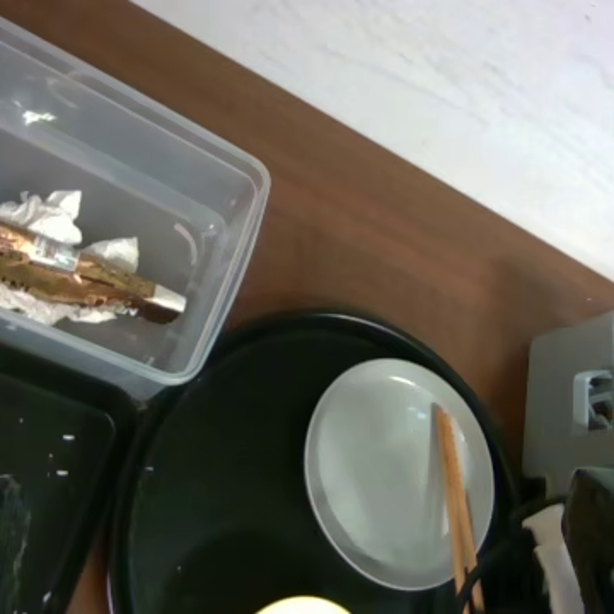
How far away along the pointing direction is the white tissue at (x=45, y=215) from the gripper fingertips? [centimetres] 30.0
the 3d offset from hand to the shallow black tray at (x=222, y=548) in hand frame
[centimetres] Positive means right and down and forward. [-5.9, 26.5, 21.6]
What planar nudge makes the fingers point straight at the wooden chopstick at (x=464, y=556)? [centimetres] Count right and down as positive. [13.3, 31.1]
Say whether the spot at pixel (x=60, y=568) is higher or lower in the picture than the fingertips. lower
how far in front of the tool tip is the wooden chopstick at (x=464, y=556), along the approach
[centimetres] 24.7
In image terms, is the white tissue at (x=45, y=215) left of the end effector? yes
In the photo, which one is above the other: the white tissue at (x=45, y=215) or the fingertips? the white tissue at (x=45, y=215)
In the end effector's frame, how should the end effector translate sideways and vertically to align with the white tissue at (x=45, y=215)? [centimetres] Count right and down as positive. [-17.8, 3.8]
